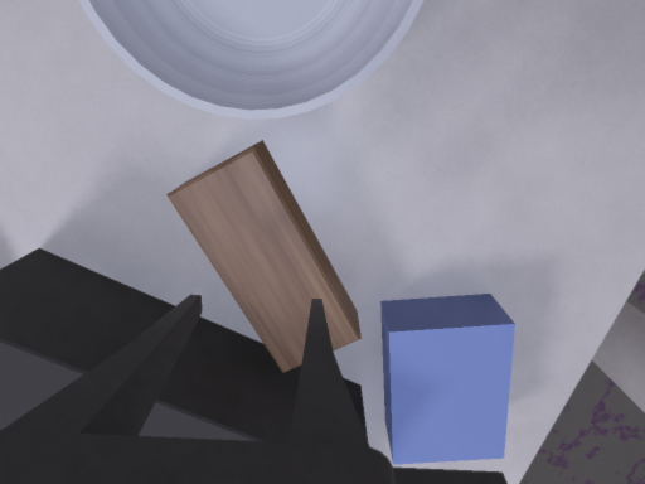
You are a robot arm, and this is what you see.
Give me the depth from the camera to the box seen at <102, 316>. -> The box seen at <102, 316> lies at roughly 165 mm from the camera.
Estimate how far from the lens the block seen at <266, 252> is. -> The depth of the block seen at <266, 252> is 158 mm.
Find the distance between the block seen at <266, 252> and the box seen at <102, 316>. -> In the real scene, the block seen at <266, 252> and the box seen at <102, 316> are separated by 69 mm, point to point.
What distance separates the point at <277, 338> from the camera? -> From where the picture was taken, the point at <277, 338> is about 171 mm away.
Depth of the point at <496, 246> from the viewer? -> The camera is separated from the point at <496, 246> by 184 mm.
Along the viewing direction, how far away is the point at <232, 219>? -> The z-distance from the camera to the point at <232, 219> is 154 mm.
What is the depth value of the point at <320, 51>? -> The point at <320, 51> appears at a camera distance of 149 mm.
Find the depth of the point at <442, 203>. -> Seen from the camera, the point at <442, 203> lies at a depth of 177 mm.
